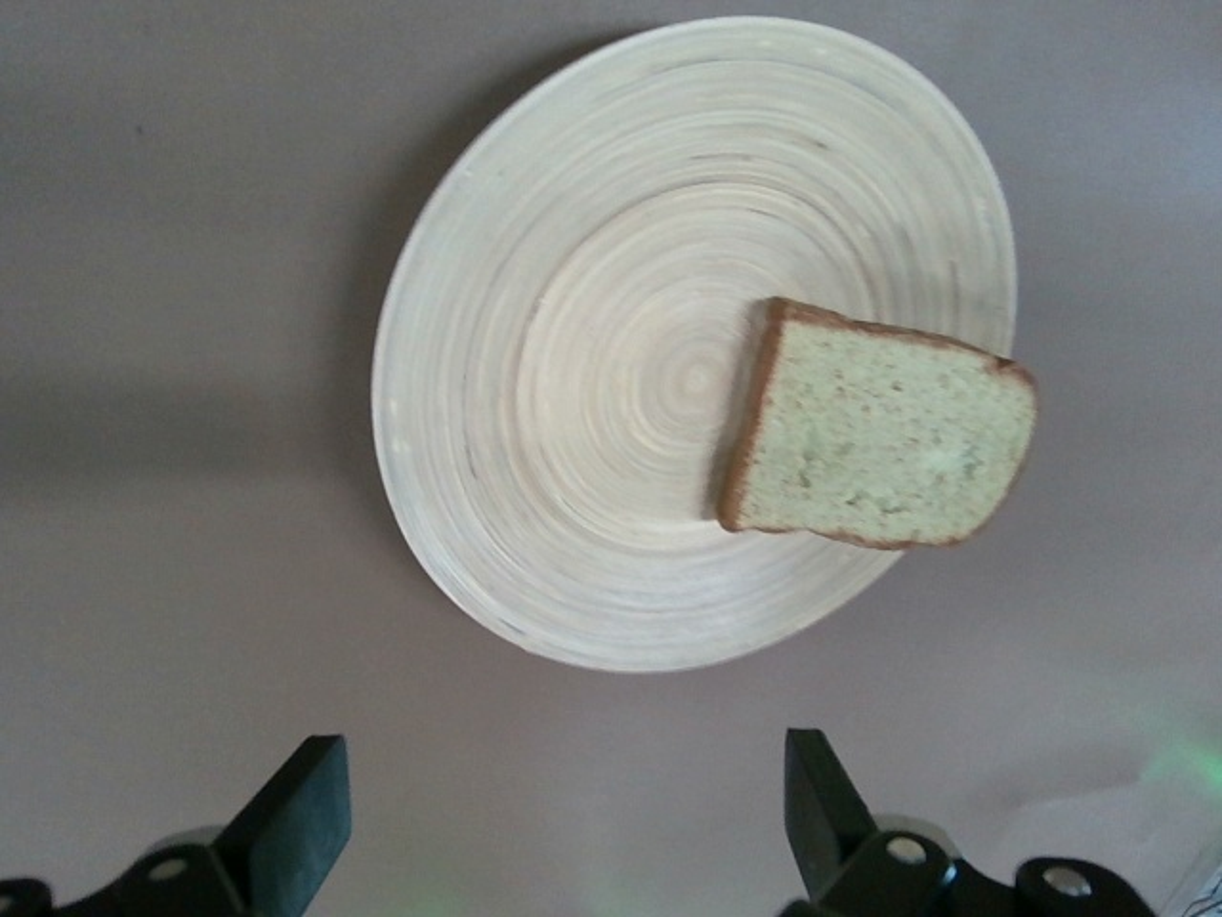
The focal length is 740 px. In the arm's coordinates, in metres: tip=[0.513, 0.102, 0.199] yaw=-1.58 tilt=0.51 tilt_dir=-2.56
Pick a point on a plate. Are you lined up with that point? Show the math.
Plate: at (711, 167)
Going straight down, the gripper lands at: (466, 421)
Error right in the image ≈ 0.112 m
Error up in the image ≈ 0.094 m
Image right, in the arm's axes = (cos(yaw), sin(yaw)) = (cos(-1.58), sin(-1.58)) = (-0.009, -1.000)
Image up, in the arm's axes = (-sin(yaw), cos(yaw)) = (1.000, -0.009)
Move = error right × image right + error up × image up = 0.112 × (-0.009, -1.000) + 0.094 × (1.000, -0.009) = (0.093, -0.113) m
Goal = tip + move = (0.513, 0.102) + (0.093, -0.113) = (0.606, -0.011) m
Distance to move = √(0.093² + (-0.113)²) = 0.146 m
Lined up (within 0.02 m)? 0.146 ≥ 0.02, so no
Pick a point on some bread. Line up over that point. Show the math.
Bread: at (884, 438)
Going straight down, the gripper lands at: (466, 421)
Error right in the image ≈ 0.197 m
Error up in the image ≈ -0.031 m
Image right, in the arm's axes = (cos(yaw), sin(yaw)) = (cos(-1.58), sin(-1.58)) = (-0.009, -1.000)
Image up, in the arm's axes = (-sin(yaw), cos(yaw)) = (1.000, -0.009)
Move = error right × image right + error up × image up = 0.197 × (-0.009, -1.000) + (-0.031) × (1.000, -0.009) = (-0.033, -0.197) m
Goal = tip + move = (0.513, 0.102) + (-0.033, -0.197) = (0.480, -0.095) m
Distance to move = √((-0.033)² + (-0.197)²) = 0.200 m
Already lined up (within 0.02 m)? 0.200 ≥ 0.02, so no
